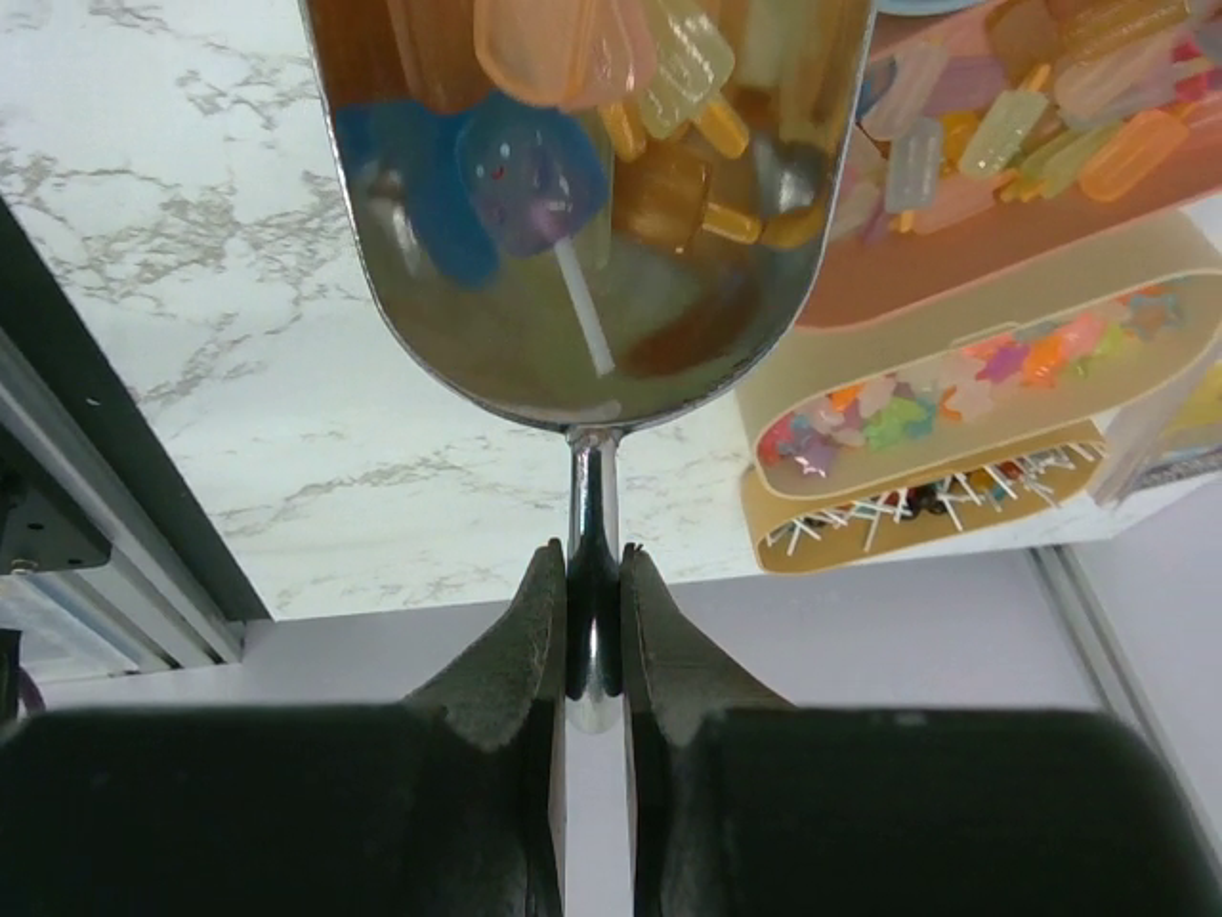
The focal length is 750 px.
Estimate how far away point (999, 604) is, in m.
0.683
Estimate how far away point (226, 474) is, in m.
0.345
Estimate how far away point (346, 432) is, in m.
0.332
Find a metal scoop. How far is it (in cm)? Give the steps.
Location: (587, 325)
Opposite edges: (587, 117), (587, 728)
Size in the image = 728 - 117 = 611 px
Physical size ≈ 9.2 cm
Depth = focal length * physical size / size in the image = 750 * 9.2 / 611 = 11.3 cm
